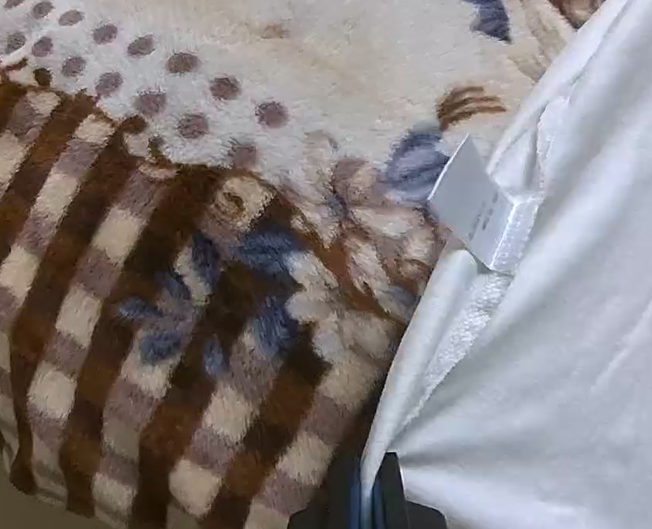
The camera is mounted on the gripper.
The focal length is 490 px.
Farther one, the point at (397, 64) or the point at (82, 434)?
The point at (397, 64).

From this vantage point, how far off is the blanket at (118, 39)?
The blanket at (118, 39) sits about 0.171 meters away.

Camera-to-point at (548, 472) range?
Roughly 0.154 meters.

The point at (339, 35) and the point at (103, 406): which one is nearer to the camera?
The point at (103, 406) is in front.

